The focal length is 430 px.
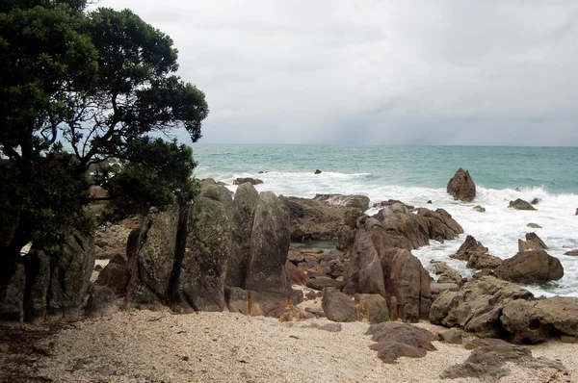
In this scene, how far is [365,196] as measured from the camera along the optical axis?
137 feet

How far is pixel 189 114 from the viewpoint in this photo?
1123 centimetres

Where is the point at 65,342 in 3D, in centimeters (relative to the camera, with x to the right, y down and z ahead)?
(-507, 343, 989)

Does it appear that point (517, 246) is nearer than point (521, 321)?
No

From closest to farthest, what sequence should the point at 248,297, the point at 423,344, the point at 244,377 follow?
1. the point at 244,377
2. the point at 423,344
3. the point at 248,297

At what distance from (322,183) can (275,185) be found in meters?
6.85

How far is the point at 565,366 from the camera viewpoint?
34.5 ft

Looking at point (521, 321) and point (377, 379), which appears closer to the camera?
point (377, 379)

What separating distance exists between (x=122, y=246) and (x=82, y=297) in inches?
401

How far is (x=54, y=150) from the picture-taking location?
10070 millimetres

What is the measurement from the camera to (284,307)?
15383 mm

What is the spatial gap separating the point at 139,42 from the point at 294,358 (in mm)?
8380

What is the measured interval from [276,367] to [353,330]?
4673 millimetres

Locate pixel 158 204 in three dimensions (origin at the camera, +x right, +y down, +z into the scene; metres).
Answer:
(-3.20, 0.32, 10.67)

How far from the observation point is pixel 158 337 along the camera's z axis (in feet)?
35.7

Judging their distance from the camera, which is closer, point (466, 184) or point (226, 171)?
point (466, 184)

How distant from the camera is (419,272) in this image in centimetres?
1694

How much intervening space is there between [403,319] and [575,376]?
6.71 m

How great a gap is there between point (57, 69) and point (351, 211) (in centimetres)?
2593

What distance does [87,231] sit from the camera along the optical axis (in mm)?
10305

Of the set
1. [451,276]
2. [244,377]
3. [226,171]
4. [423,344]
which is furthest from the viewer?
[226,171]

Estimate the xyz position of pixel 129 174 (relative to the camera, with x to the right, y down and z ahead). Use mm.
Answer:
(-3772, -399, 10289)

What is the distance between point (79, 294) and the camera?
11.6 m
